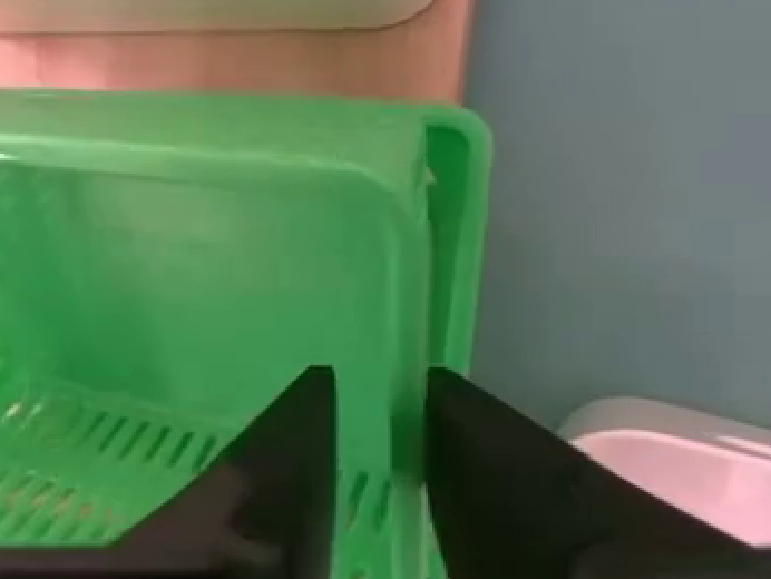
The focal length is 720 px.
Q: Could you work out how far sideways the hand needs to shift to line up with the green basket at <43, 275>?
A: 8.9cm left
